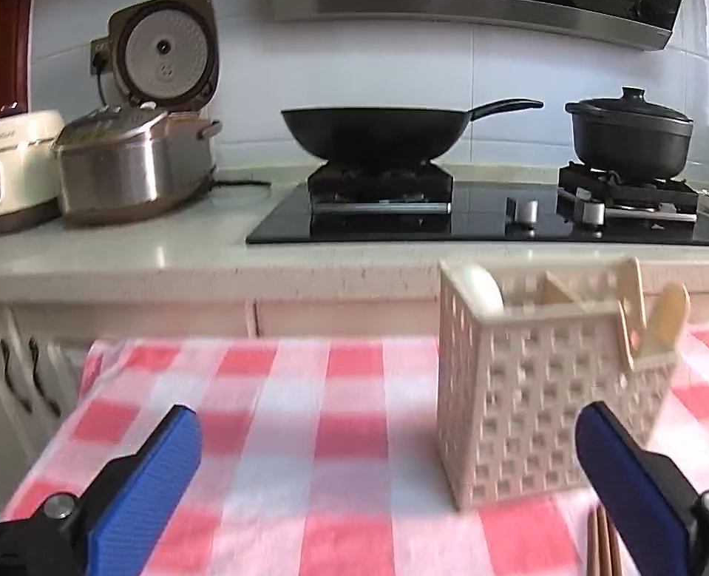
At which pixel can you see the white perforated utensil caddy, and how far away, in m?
[528,387], 0.230 m

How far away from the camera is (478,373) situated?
0.224 m

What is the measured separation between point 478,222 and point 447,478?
38.7 cm

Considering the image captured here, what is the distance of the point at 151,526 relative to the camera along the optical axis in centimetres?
8.2

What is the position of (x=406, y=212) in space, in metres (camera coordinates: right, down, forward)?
(0.076, -0.110, 0.656)

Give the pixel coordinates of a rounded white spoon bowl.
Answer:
(480, 288)

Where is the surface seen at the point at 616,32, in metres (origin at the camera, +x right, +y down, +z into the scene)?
(0.582, -0.584, 0.790)

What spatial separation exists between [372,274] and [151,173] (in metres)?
0.449

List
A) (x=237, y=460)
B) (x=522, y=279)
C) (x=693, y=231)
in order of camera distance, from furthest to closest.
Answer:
(x=693, y=231) → (x=237, y=460) → (x=522, y=279)

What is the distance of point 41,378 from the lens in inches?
21.80

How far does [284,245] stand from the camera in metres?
0.529

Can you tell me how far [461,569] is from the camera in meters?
0.227

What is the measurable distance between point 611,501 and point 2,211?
37.93 inches

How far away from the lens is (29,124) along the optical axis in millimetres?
682

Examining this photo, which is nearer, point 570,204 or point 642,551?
point 642,551

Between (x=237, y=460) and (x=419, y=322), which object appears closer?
(x=237, y=460)

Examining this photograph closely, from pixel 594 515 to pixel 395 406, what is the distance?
0.640 ft

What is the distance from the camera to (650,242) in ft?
1.692

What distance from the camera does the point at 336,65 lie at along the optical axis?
0.933m
